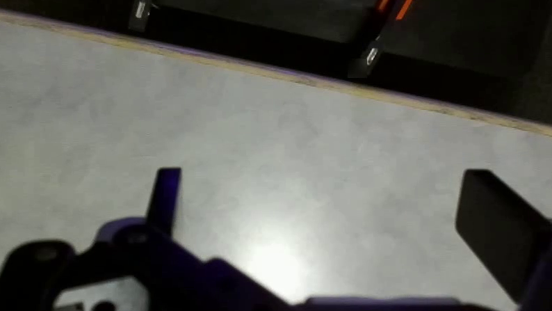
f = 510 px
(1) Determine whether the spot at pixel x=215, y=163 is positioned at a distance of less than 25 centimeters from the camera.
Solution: No
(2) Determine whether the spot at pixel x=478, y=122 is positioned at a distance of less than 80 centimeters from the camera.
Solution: Yes
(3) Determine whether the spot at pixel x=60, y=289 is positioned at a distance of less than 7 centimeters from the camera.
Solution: No
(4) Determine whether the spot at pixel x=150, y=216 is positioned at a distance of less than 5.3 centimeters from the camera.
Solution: No
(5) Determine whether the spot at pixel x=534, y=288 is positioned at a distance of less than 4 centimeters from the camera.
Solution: No
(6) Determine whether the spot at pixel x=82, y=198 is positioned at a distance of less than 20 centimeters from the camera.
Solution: No
